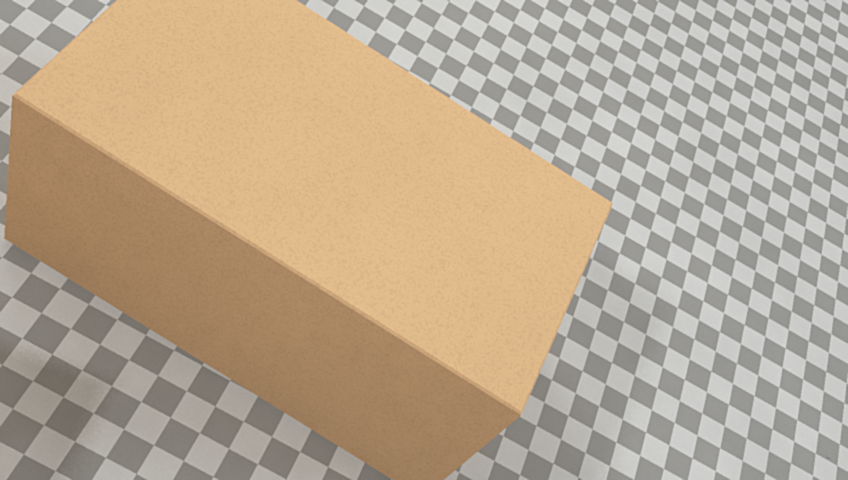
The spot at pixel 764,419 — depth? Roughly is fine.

0.47 metres

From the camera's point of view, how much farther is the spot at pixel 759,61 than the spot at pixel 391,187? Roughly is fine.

0.27 metres

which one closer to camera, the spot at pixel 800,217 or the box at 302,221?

the box at 302,221

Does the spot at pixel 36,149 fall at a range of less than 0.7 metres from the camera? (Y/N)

Y

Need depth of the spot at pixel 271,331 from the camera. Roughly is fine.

0.35 metres

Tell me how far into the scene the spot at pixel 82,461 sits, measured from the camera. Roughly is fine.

0.35 metres

